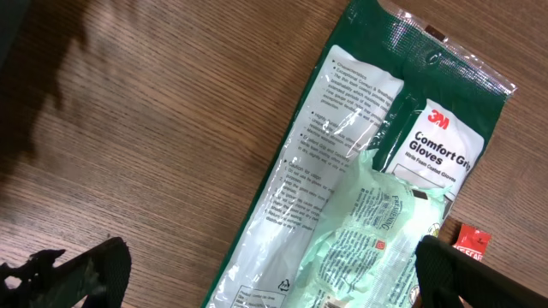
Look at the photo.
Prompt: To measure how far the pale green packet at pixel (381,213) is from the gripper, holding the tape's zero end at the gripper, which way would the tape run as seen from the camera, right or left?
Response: Right

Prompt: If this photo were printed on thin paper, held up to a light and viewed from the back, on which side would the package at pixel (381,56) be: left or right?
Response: Left

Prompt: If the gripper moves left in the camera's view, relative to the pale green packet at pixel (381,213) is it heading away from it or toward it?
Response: Away from it

